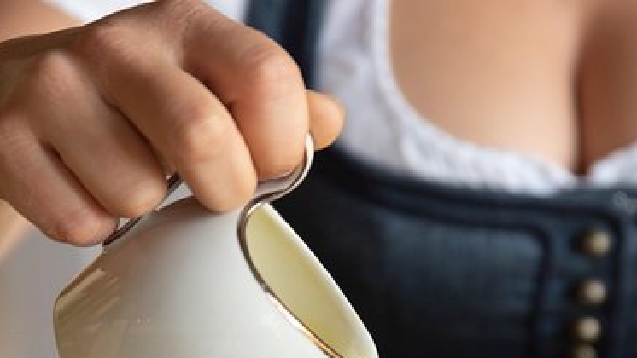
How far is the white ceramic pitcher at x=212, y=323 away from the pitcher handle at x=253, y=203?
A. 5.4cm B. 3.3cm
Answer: B.
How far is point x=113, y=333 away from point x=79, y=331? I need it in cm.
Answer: 1.4cm
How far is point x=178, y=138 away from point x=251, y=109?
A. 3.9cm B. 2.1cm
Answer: B.
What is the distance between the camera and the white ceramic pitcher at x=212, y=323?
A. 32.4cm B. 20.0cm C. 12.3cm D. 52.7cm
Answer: D.
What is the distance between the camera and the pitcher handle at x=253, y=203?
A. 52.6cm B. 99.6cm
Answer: A.
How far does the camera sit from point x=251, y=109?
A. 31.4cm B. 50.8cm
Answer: B.
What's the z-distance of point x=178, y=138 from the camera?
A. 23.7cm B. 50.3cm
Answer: B.
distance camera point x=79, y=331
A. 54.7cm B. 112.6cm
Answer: A.
